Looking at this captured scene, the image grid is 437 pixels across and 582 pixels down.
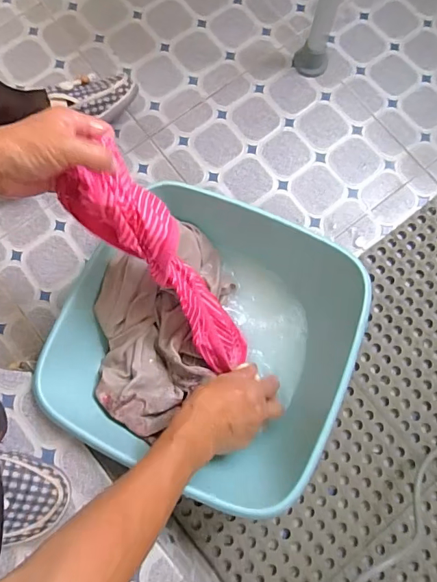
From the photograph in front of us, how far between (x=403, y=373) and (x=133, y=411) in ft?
1.213

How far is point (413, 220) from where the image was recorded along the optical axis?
0.647 metres

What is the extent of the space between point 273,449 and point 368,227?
349mm

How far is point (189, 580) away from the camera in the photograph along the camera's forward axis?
1.497ft

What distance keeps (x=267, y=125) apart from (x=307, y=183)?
11.4 cm

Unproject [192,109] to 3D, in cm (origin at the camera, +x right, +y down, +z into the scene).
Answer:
(-4.2, -28.6, 68.3)

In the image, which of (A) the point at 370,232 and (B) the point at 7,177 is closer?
(B) the point at 7,177

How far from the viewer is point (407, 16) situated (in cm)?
73.5

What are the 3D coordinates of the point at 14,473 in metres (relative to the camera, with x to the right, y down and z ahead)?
(-0.201, 0.180, 0.429)

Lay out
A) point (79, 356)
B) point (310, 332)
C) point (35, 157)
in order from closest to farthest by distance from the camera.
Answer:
point (35, 157)
point (79, 356)
point (310, 332)

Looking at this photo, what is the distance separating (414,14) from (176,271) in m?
0.645

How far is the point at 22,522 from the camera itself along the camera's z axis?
0.424 meters

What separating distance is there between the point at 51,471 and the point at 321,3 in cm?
79.9

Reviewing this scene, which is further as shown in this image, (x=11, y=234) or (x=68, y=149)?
(x=11, y=234)

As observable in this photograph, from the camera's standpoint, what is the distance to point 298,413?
554 millimetres

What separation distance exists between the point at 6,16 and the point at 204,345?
64.2cm

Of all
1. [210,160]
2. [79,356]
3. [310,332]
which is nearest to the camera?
[79,356]

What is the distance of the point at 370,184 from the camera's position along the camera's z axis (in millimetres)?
662

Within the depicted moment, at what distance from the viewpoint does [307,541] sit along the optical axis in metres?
0.554

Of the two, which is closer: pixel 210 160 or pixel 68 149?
pixel 68 149

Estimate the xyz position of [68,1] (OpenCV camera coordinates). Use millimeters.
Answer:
(-248, -480, 718)

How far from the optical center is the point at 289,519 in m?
0.558

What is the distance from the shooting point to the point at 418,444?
579 mm
